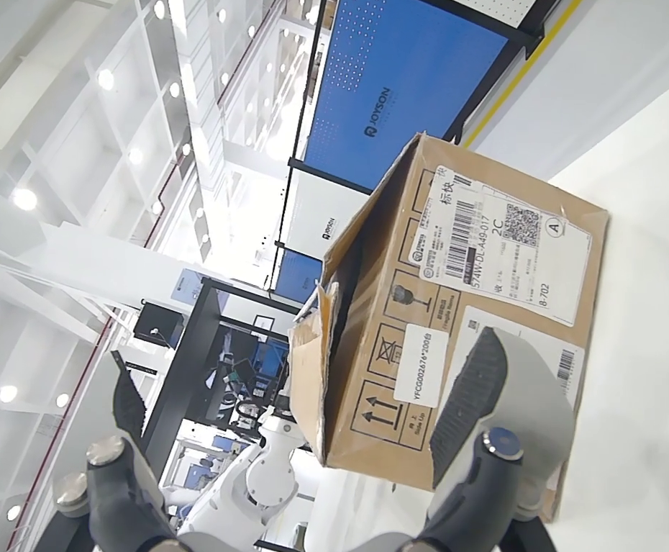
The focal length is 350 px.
camera-nearest of the surface at [529, 198] and the surface at [616, 70]: surface at [529, 198]
range delta the surface at [216, 202] minus the surface at [481, 489] (feet): 20.4
depth separation the surface at [361, 56] to the surface at [10, 121] (feet): 3.1
the surface at [187, 358] depth value (feet): 3.3
d(the surface at [616, 70], the surface at [187, 358]) (feet): 5.6
3D dist the surface at [216, 202] to the surface at [361, 56] (feet): 15.3
Distance (the surface at [481, 489], the surface at [10, 121]) (feet): 15.5
